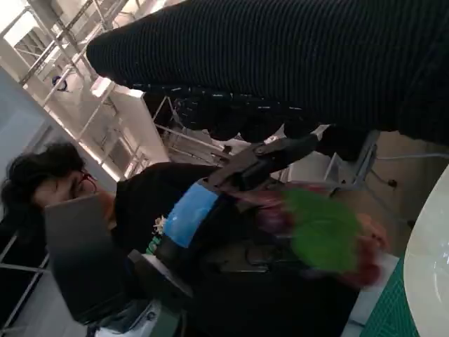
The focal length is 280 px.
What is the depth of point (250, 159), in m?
0.246
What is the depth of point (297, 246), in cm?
20.7
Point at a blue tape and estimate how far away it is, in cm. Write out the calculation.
Position in the image: (187, 214)
Edges: (172, 239), (204, 187)
Size in the image = sqrt((204 - 172)^2 + (239 - 187)^2) = 61 px
Actual size ≈ 4.8 cm
Distance = focal length * actual size / size in the image = 280 * 4.8 / 61 = 22.0 cm
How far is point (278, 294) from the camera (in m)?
0.533
